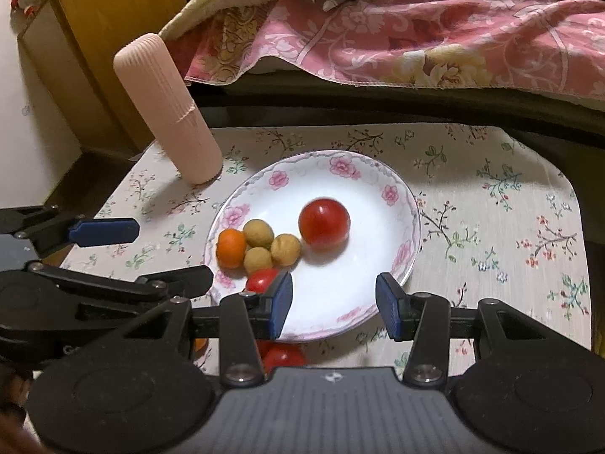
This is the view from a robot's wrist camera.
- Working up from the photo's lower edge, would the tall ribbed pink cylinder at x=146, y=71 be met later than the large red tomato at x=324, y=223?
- yes
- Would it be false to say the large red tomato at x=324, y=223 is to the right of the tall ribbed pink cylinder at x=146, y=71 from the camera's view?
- no
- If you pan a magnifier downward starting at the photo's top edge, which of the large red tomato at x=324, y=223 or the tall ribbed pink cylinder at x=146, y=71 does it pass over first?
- the tall ribbed pink cylinder
